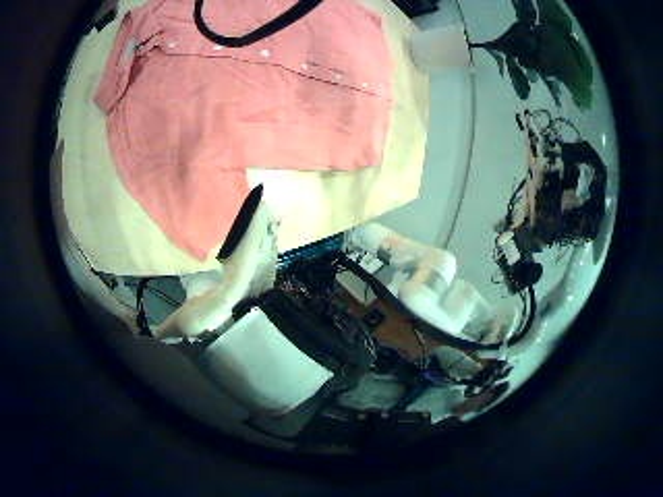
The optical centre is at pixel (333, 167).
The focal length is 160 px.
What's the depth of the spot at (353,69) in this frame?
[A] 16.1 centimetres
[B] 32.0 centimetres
[B]
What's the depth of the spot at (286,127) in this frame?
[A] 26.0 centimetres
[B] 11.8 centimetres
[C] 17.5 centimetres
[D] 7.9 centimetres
[A]
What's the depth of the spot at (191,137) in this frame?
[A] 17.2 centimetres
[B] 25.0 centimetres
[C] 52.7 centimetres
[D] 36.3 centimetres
[A]
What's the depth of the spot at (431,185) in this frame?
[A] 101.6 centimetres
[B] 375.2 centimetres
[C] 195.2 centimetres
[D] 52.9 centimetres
[A]
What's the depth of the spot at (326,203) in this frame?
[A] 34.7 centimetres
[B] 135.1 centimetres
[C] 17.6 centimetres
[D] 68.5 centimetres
[A]
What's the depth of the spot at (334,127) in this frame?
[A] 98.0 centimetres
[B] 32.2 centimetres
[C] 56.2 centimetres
[B]
